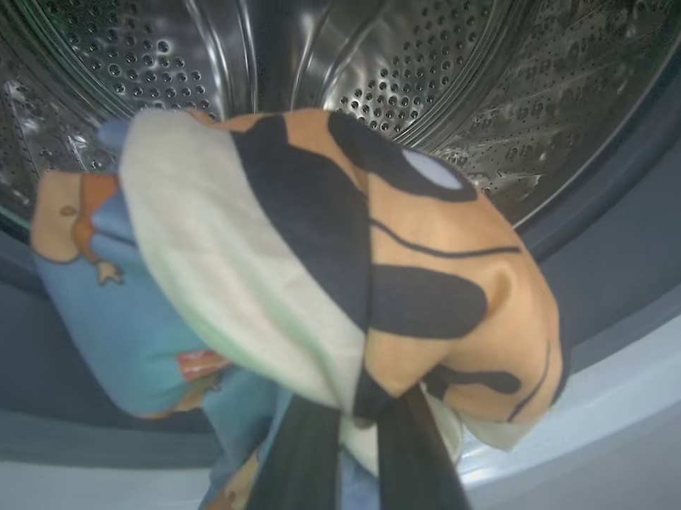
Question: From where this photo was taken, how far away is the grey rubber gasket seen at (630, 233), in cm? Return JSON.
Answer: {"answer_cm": 14.8}

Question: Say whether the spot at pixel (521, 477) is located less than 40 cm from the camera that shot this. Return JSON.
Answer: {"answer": true}

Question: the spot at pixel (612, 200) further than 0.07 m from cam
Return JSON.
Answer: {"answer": true}

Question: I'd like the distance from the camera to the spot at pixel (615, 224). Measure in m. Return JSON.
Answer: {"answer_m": 0.158}

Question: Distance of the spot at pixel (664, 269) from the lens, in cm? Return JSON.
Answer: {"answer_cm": 13.1}

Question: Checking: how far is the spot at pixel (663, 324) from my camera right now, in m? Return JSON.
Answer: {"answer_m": 0.126}

